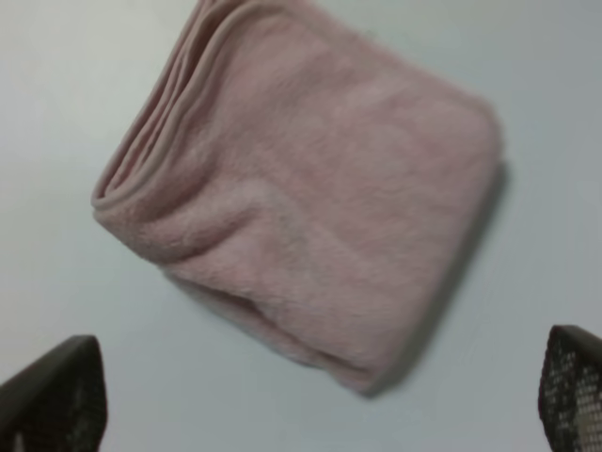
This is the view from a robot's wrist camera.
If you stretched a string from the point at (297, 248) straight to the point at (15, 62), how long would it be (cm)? About 22.4 cm.
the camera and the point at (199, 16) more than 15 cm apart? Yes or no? Yes.
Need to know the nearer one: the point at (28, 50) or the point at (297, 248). The point at (297, 248).
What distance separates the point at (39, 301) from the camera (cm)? About 35.8 cm.
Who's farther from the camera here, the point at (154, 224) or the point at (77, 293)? The point at (77, 293).
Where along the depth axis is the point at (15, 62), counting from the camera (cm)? About 37.1 cm.
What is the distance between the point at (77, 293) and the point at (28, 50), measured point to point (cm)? About 15.9 cm.
